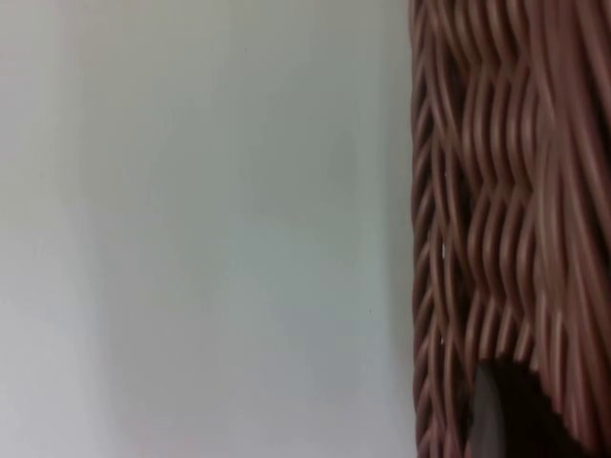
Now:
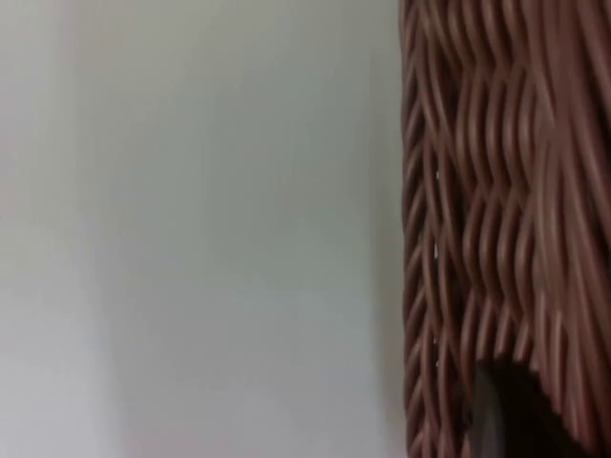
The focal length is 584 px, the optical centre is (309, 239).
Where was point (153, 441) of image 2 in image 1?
[163, 359]
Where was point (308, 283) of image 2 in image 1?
[314, 218]
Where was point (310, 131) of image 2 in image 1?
[319, 66]
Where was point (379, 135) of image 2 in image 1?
[387, 73]
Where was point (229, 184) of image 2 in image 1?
[238, 116]
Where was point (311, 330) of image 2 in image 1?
[315, 263]
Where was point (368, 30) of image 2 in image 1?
out of view
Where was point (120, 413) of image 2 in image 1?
[132, 332]
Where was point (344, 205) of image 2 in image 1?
[350, 142]
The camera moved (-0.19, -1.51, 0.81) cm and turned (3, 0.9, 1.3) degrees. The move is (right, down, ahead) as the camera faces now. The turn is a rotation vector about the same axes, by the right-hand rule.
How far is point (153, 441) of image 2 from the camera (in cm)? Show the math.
Match in image 1: (163, 359)
Lens distortion: small
Corrected for the turn = (163, 359) rotated by (-3, -0.9, -1.3) degrees = (154, 395)
Shift in y = 395 - 441 = -46 px
Pixels from centre = 395 - 239 = 156 px
Depth = (focal length · move down - pixels from centre · move ahead) / shift = (584 · (-1.51) - 156 · 0.81) / (-46) = (-881.84 - 126.36) / (-46) = -1008.2 / (-46) = 21.9 cm
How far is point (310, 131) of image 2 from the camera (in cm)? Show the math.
Match in image 1: (319, 66)
Lens distortion: small
Corrected for the turn = (319, 66) rotated by (-3, -0.9, -1.3) degrees = (306, 99)
Shift in y = 99 - 131 = -32 px
Pixels from centre = 99 - 239 = -140 px
Depth = (focal length · move down - pixels from centre · move ahead) / shift = (584 · (-1.51) - (-140) · 0.81) / (-32) = (-881.84 - (-113.4)) / (-32) = -768.44 / (-32) = 24.0 cm
